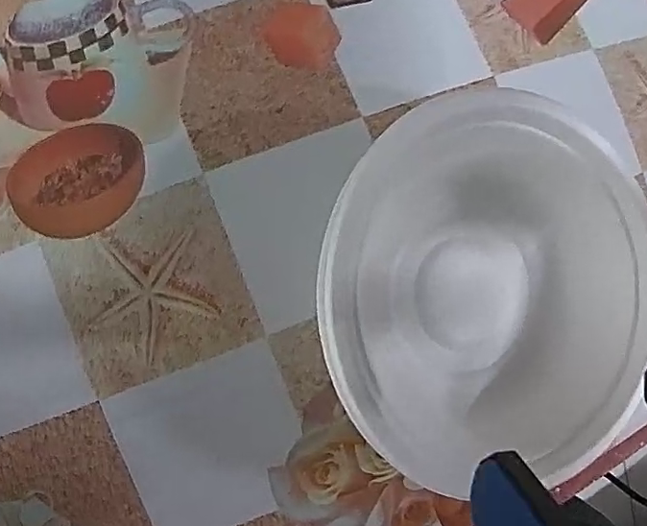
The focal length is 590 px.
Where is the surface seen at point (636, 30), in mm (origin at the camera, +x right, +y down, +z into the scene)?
(173, -123, 268)

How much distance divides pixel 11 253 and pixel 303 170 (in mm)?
115

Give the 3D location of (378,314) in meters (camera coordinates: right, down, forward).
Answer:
(0.021, 0.019, 0.222)

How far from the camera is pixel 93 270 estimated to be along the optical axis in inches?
8.04

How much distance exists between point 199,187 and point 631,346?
173 mm

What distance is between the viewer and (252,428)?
0.213 m

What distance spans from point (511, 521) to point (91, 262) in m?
0.168

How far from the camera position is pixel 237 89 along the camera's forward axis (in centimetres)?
22.0

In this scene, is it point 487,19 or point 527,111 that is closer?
point 527,111

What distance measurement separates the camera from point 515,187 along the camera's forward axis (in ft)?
0.716

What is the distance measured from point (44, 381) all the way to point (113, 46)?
0.434 ft

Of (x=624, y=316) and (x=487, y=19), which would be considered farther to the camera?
(x=487, y=19)

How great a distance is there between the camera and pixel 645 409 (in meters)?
0.253

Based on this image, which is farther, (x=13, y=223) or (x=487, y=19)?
(x=487, y=19)

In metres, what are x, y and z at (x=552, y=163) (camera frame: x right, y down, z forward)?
(0.087, -0.037, 0.208)

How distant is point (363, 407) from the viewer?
0.173 m

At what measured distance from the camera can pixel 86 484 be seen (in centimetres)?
19.8

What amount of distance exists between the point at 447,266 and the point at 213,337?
0.311ft

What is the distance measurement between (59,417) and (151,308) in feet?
0.177

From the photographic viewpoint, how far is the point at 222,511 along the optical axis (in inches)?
8.20

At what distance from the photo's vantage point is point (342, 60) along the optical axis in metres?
0.230
